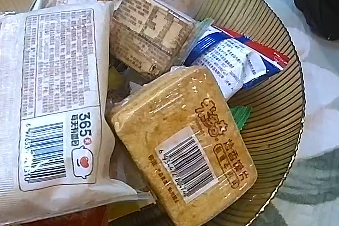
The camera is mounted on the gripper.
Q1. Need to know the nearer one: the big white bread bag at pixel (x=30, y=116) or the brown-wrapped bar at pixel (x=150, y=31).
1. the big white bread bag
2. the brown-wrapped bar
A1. 1. the big white bread bag

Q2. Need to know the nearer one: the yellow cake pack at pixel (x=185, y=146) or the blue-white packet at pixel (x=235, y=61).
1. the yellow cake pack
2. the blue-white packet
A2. 1. the yellow cake pack

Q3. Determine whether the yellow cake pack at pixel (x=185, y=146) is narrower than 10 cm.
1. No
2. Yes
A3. 2. Yes

